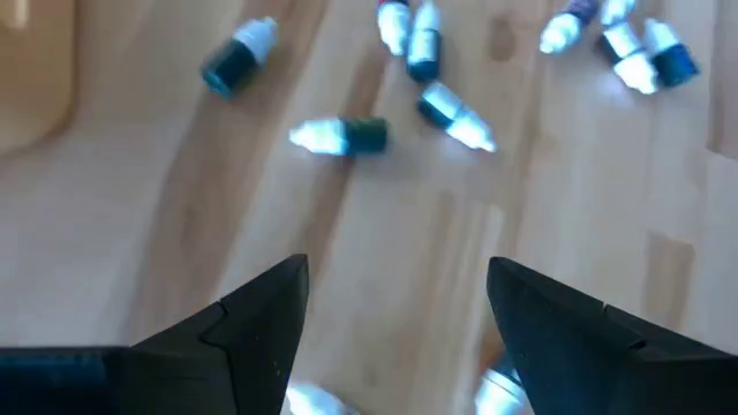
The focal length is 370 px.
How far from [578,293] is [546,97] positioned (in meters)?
0.183

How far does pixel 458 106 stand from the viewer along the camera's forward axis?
7.83 inches

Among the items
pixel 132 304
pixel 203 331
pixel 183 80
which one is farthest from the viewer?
pixel 183 80

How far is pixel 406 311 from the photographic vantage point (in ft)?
0.623

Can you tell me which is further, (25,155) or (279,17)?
(279,17)

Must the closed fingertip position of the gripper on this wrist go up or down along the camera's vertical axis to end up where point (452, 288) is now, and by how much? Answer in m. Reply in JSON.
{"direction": "down", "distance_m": 0.021}

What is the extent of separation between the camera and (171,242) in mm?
177

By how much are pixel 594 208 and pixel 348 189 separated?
14.7 cm

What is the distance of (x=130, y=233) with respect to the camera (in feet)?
0.574

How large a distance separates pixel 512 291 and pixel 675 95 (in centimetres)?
25.0

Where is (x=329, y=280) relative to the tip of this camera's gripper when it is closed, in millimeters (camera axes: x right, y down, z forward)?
(-31, 15, 77)

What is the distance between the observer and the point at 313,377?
176 millimetres

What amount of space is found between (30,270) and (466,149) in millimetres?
221

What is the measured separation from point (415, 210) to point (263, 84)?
106 millimetres

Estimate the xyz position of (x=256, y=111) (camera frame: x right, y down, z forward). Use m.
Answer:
(-0.061, -0.053, 0.197)

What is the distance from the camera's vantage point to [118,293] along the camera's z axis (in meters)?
0.169

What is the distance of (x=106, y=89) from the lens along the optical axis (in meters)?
0.186

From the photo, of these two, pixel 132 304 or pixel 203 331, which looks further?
pixel 132 304

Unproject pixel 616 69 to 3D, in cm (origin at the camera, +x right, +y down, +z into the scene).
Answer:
(16.1, -9.4, 24.3)

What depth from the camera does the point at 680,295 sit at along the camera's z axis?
0.720ft

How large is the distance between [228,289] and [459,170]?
0.447ft

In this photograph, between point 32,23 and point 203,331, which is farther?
point 32,23

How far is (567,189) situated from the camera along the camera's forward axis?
8.67 inches

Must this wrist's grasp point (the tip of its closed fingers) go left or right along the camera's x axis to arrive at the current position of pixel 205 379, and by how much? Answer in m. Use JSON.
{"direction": "left", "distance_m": 0.033}

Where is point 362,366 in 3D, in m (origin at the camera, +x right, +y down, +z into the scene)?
(-0.004, 0.075, 0.181)

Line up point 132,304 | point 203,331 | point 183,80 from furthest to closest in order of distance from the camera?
point 183,80 → point 132,304 → point 203,331

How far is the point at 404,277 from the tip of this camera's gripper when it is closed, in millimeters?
85
